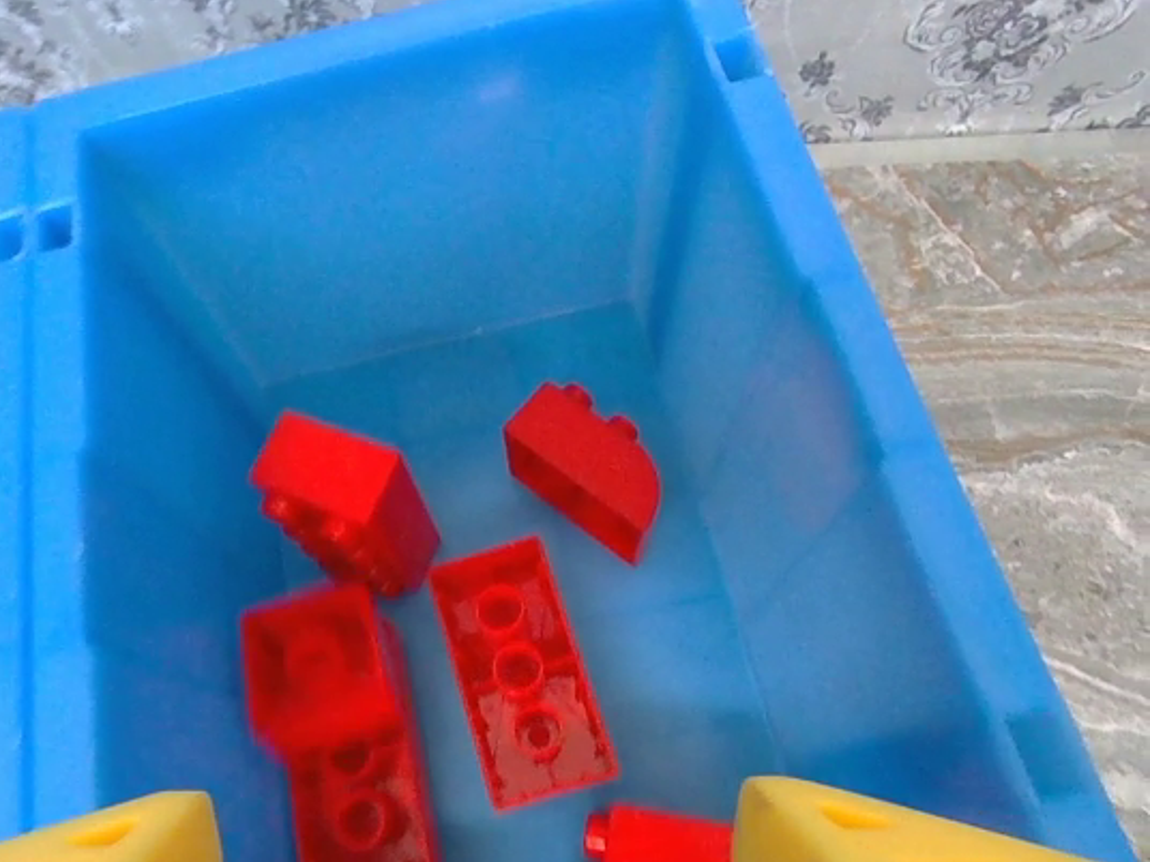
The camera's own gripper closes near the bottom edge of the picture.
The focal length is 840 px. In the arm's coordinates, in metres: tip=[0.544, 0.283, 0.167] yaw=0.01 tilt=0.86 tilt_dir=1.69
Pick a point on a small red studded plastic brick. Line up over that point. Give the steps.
Small red studded plastic brick: pixel (580, 462)
Where the gripper would land: (542, 852)
Error right in the image ≈ 0.016 m
Error up in the image ≈ 0.095 m
Image right, in the arm's axes = (cos(yaw), sin(yaw)) = (cos(0.01), sin(0.01)) = (1.000, 0.010)
Image up, in the arm's axes = (-sin(yaw), cos(yaw)) = (-0.010, 1.000)
Move = error right × image right + error up × image up = 0.016 × (1.000, 0.010) + 0.095 × (-0.010, 1.000) = (0.015, 0.095) m
New position = tip + move = (0.544, 0.283) + (0.015, 0.095) = (0.559, 0.378) m
Distance to move = √(0.015² + 0.095²) = 0.096 m
Lined up before the move (within 0.02 m)? 0.096 ≥ 0.02, so no
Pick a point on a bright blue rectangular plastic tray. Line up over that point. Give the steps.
Bright blue rectangular plastic tray: pixel (400, 221)
Where the gripper would land: (542, 852)
Error right in the image ≈ -0.026 m
Error up in the image ≈ 0.147 m
Image right, in the arm's axes = (cos(yaw), sin(yaw)) = (cos(0.01), sin(0.01)) = (1.000, 0.010)
Image up, in the arm's axes = (-sin(yaw), cos(yaw)) = (-0.010, 1.000)
Move = error right × image right + error up × image up = -0.026 × (1.000, 0.010) + 0.147 × (-0.010, 1.000) = (-0.027, 0.147) m
New position = tip + move = (0.544, 0.283) + (-0.027, 0.147) = (0.517, 0.430) m
Distance to move = √((-0.027)² + 0.147²) = 0.149 m
Lined up before the move (within 0.02 m)? 0.149 ≥ 0.02, so no
